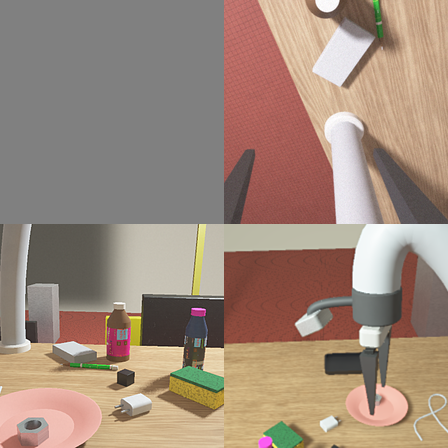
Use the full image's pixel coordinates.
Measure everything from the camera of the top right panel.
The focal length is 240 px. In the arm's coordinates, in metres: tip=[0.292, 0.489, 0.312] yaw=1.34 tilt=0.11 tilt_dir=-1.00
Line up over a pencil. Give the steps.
Pencil: at (378, 21)
Going straight down, the gripper lands at: (317, 26)
Offset right in the image ≈ 0.111 m
Offset up in the image ≈ 0.014 m
Image right, in the arm's axes = (cos(yaw), sin(yaw)) = (cos(1.34), sin(1.34)) = (0.229, 0.973)
Image up, in the arm's axes = (-sin(yaw), cos(yaw)) = (-0.973, 0.229)
Move = offset right × image right + offset up × image up = 0.111 × (0.229, 0.973) + 0.014 × (-0.973, 0.229) = (0.012, 0.111) m
New position = tip + move = (0.292, 0.489) + (0.012, 0.111) = (0.304, 0.600) m
Distance to move = √(0.012² + 0.111²) = 0.112 m
Lined up before the move (within 0.02 m)? 0.112 ≥ 0.02, so no
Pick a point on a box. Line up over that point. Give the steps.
Box: at (343, 51)
Going straight down, the gripper lands at: (317, 26)
Offset right in the image ≈ 0.050 m
Offset up in the image ≈ -0.040 m
Image right, in the arm's axes = (cos(yaw), sin(yaw)) = (cos(1.34), sin(1.34)) = (0.229, 0.973)
Image up, in the arm's axes = (-sin(yaw), cos(yaw)) = (-0.973, 0.229)
Move = offset right × image right + offset up × image up = 0.050 × (0.229, 0.973) + (-0.040) × (-0.973, 0.229) = (0.050, 0.039) m
New position = tip + move = (0.292, 0.489) + (0.050, 0.039) = (0.342, 0.528) m
Distance to move = √(0.050² + 0.039²) = 0.063 m
Lined up before the move (within 0.02 m)? 0.063 ≥ 0.02, so no
